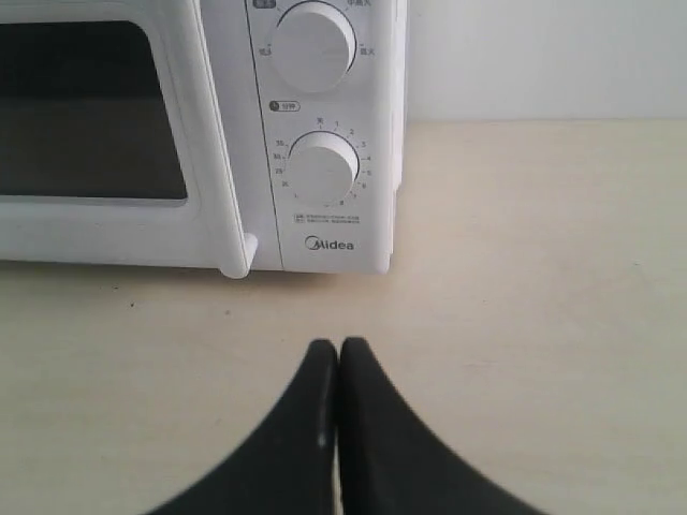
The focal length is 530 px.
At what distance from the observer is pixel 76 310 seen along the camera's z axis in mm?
403

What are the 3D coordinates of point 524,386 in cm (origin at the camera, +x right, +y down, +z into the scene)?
(10.9, 9.0, 31.9)

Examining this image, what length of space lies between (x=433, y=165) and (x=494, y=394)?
0.944 feet

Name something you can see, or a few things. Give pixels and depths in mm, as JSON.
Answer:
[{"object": "dial panel", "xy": [323, 161], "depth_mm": 323}]

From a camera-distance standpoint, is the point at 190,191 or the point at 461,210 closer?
the point at 190,191

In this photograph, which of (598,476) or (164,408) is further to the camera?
(164,408)

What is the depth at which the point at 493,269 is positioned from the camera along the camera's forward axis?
0.41 metres

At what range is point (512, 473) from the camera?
27.6cm

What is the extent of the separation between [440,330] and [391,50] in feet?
0.60

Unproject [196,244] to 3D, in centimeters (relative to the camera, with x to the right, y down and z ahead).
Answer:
(-10.4, 0.6, 38.0)

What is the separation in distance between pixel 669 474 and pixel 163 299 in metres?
0.34

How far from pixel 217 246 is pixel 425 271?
0.526ft

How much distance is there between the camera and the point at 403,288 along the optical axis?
399 millimetres

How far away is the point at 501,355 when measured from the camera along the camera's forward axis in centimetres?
34.0

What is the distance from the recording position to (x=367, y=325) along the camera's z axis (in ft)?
1.21

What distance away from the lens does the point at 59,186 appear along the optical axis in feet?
1.27

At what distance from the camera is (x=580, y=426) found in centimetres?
29.5
